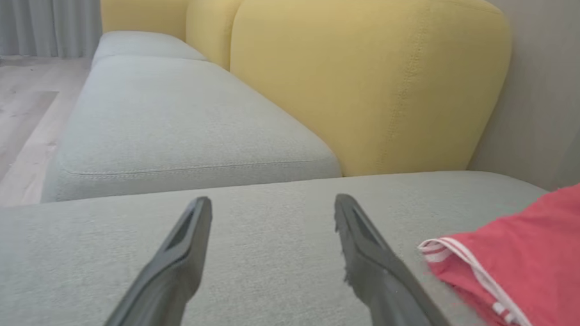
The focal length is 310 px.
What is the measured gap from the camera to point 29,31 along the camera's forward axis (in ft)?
9.123

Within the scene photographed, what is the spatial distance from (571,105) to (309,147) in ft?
1.692

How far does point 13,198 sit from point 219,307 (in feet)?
3.430

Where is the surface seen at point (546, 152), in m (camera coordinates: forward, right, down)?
(0.665, 0.532, -0.022)

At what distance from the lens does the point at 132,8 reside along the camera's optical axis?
2.397 meters

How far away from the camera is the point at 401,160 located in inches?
26.43

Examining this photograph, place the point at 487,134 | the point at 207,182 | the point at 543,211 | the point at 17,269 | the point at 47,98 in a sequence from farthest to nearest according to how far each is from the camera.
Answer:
1. the point at 47,98
2. the point at 487,134
3. the point at 207,182
4. the point at 543,211
5. the point at 17,269

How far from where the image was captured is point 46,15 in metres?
2.795

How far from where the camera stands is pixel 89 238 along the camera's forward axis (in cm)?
27.5

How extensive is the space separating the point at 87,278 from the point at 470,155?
0.814m

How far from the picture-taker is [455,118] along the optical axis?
67.2 centimetres

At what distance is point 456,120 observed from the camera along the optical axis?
67.6 cm

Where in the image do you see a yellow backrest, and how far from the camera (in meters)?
(367, 75), 0.665 meters

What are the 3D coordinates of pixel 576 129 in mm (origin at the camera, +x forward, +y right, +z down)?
(621, 556, -66)

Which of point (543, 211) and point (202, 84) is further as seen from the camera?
point (202, 84)

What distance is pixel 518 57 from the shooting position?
27.44 inches

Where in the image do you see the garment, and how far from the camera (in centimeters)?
(578, 267), 25.7 centimeters

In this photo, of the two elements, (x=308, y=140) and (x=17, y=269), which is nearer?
(x=17, y=269)

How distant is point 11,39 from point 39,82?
1268 millimetres
